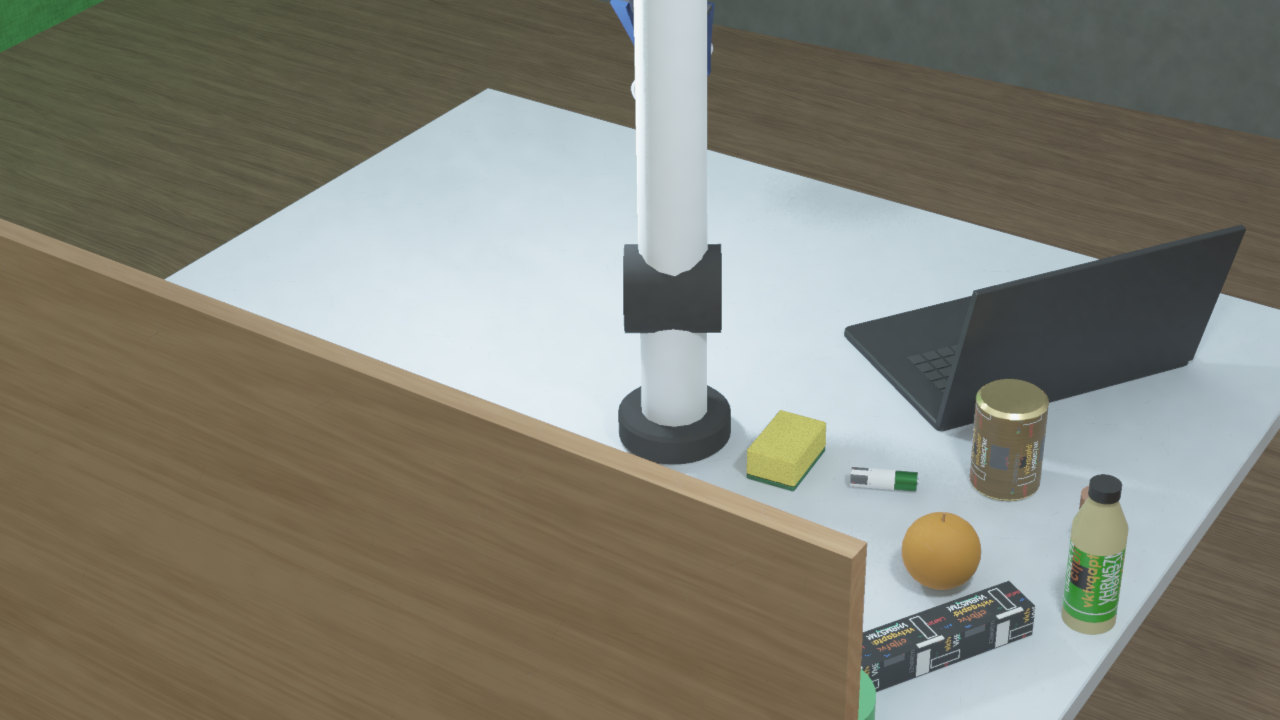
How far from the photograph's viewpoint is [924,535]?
77.22 inches

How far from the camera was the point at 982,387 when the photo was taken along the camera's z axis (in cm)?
210.3

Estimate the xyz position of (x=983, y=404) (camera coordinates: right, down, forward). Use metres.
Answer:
(0.353, 0.046, 2.074)

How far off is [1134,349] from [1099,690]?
1.047m

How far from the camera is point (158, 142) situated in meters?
4.845

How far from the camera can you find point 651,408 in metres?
2.182

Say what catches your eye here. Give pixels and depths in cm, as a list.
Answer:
- laptop (1054, 328): 216.6 cm
- battery (884, 479): 212.4 cm

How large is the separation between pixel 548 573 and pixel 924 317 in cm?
106.8

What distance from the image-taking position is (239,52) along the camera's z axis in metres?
5.286

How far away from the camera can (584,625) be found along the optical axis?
1.443m

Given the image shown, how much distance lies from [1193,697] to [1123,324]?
3.689 feet

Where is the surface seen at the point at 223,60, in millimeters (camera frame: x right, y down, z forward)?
(-1082, -778, 5245)

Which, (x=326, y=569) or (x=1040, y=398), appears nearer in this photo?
(x=326, y=569)

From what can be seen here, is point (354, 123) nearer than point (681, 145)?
No

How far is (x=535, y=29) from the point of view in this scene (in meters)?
5.377

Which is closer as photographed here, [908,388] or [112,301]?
[112,301]

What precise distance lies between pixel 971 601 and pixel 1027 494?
0.754 feet

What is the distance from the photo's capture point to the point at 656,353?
7.015 ft
